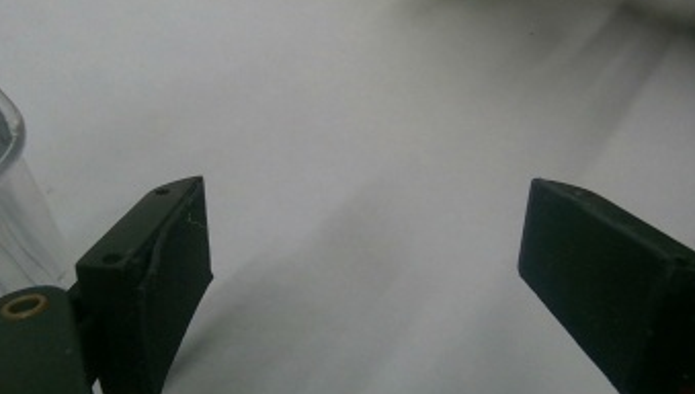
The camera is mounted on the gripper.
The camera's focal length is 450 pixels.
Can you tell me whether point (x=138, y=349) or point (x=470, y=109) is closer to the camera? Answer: Point (x=138, y=349)
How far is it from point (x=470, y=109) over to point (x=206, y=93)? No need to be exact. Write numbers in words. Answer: Eleven centimetres
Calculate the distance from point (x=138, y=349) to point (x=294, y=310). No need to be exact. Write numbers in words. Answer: Seven centimetres
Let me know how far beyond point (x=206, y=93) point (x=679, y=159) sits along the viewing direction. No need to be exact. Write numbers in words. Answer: Six centimetres
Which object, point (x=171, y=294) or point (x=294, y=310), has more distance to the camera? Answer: Point (x=294, y=310)
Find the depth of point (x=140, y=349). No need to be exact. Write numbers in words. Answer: Seven centimetres
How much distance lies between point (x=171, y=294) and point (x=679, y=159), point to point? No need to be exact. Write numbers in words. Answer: Twenty-four centimetres
